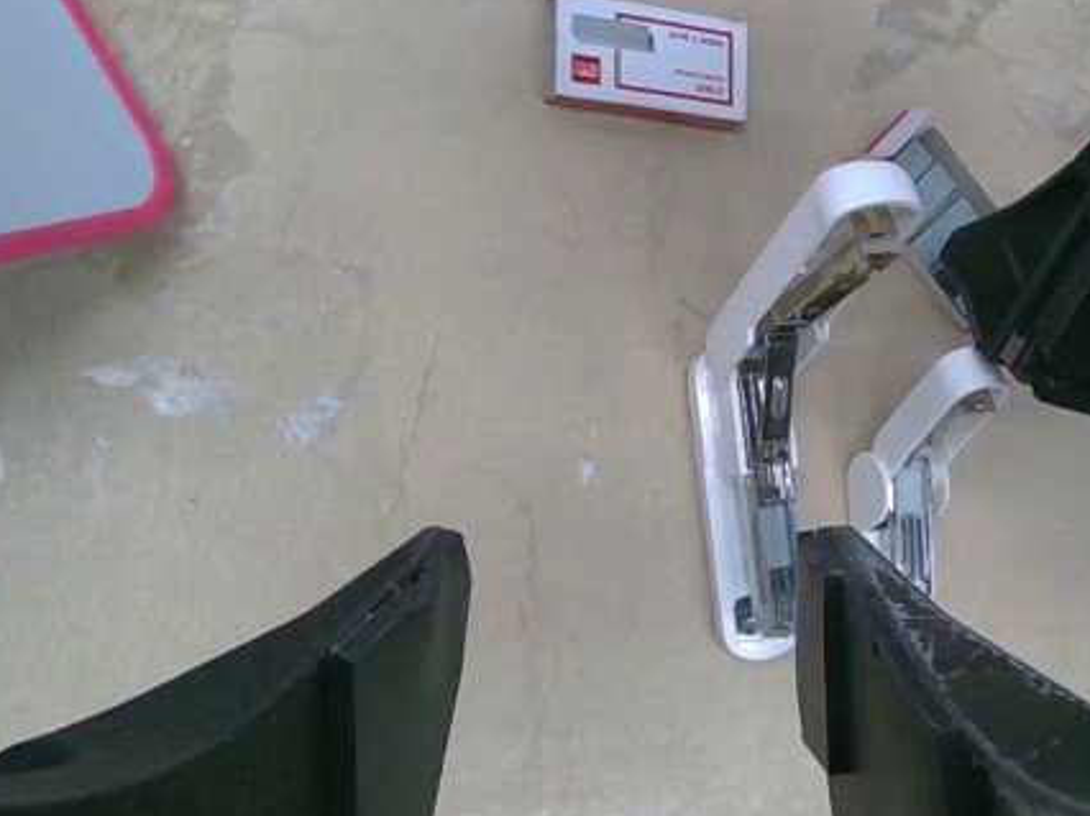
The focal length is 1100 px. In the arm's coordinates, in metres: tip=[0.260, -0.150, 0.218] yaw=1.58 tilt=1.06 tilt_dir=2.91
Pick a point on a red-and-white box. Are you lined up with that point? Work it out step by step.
Red-and-white box: pixel (643, 60)
Going straight down, the gripper lands at: (408, 555)
Error right in the picture ≈ 0.066 m
Error up in the picture ≈ 0.163 m
Picture right, in the arm's axes = (cos(yaw), sin(yaw)) = (cos(1.58), sin(1.58)) = (-0.009, 1.000)
Picture up, in the arm's axes = (-sin(yaw), cos(yaw)) = (-1.000, -0.009)
Move = error right × picture right + error up × picture up = 0.066 × (-0.009, 1.000) + 0.163 × (-1.000, -0.009) = (-0.164, 0.065) m
New position = tip + move = (0.260, -0.150) + (-0.164, 0.065) = (0.096, -0.085) m
Length of the move = √((-0.164)² + 0.065²) = 0.176 m
Lined up (within 0.02 m)? 0.176 ≥ 0.02, so no
